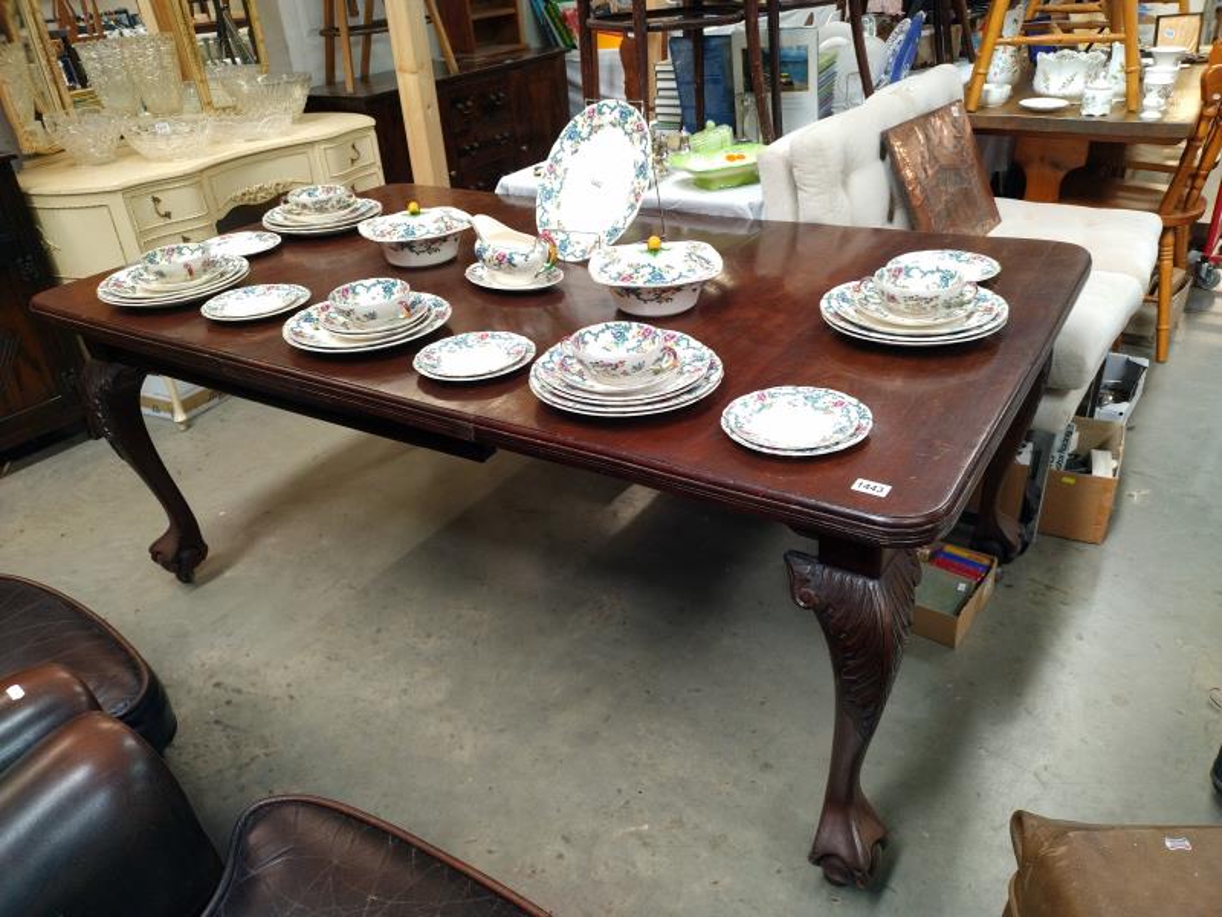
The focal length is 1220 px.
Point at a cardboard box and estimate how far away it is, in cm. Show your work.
Location: (1082, 489)
Opposite edges: (1066, 537), (1108, 421)
Span in the image = sqrt((1108 - 1066)^2 + (537 - 421)^2) = 123 px
Actual span ≈ 25.1 cm
Depth = focal length * actual span / span in the image = 1220 * 25.1 / 123 = 249.0 cm
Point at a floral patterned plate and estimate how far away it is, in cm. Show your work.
Location: (906, 336)
Opposite edges: (821, 312), (1004, 324)
Span in the image = sqrt((1004 - 821)^2 + (324 - 312)^2) = 183 px
Actual span ≈ 27.8 cm
Depth = focal length * actual span / span in the image = 1220 * 27.8 / 183 = 185.3 cm
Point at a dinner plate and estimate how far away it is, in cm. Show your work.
Location: (627, 408)
Opposite edges: (539, 399), (715, 390)
Span in the image = sqrt((715 - 539)^2 + (399 - 390)^2) = 176 px
Actual span ≈ 24.7 cm
Depth = focal length * actual span / span in the image = 1220 * 24.7 / 176 = 171.2 cm
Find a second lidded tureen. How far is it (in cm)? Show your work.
Location: (656, 274)
Opposite edges: (590, 275), (720, 272)
Span in the image = sqrt((720 - 590)^2 + (275 - 272)^2) = 130 px
Actual span ≈ 21.2 cm
Depth = focal length * actual span / span in the image = 1220 * 21.2 / 130 = 199.0 cm
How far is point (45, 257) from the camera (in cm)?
312.9
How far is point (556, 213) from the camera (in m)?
2.376
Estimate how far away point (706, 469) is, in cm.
156.4
